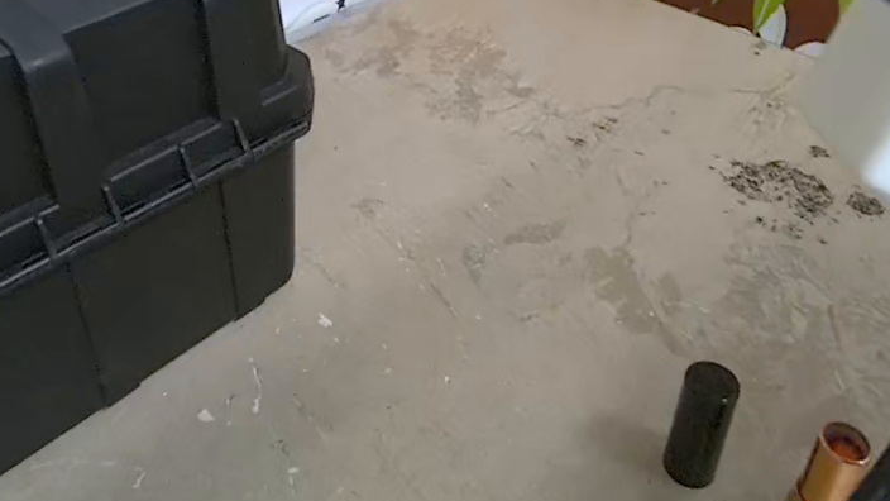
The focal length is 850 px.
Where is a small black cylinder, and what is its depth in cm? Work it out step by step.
Pixel: (711, 390)
Opposite edges: (684, 484), (717, 363)
Size in pixels = √((717 − 684)² + (484 − 363)²) = 125 px
Real size ≈ 5.1 cm
Depth = focal length × real size ÷ size in pixels = 850 × 5.1 ÷ 125 = 34.7 cm
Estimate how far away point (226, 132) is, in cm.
34.0
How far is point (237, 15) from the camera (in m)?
0.328
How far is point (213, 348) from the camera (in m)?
0.399
